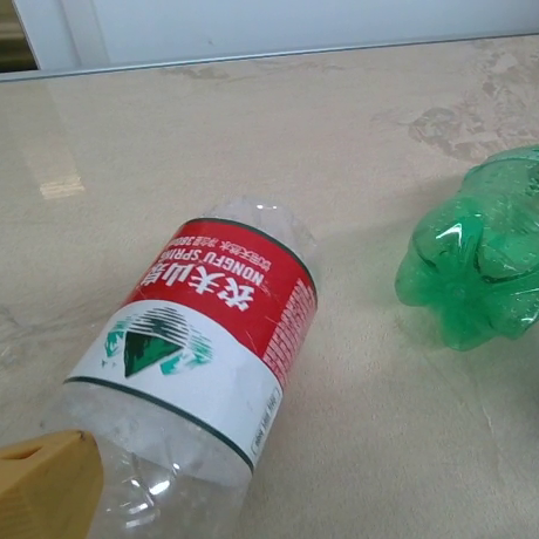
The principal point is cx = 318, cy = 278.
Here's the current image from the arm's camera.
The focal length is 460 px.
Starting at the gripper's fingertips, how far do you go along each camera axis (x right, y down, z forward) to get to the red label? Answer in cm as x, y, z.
(-3.0, -3.7, 4.1)
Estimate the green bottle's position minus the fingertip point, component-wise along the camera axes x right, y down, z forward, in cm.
(5.8, -4.0, 6.7)
